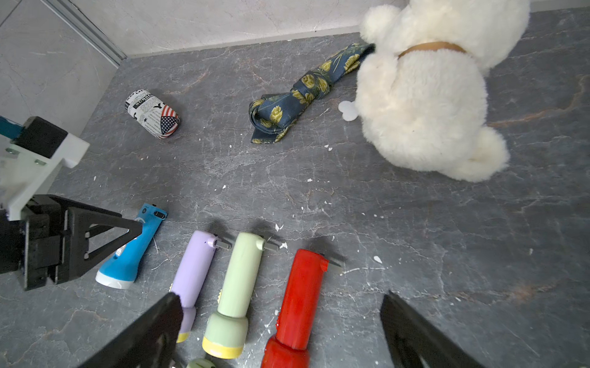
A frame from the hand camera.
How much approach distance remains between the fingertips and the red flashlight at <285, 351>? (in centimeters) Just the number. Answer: 4.6
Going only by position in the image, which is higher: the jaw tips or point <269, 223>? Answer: point <269, 223>
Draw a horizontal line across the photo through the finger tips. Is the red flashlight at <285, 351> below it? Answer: yes
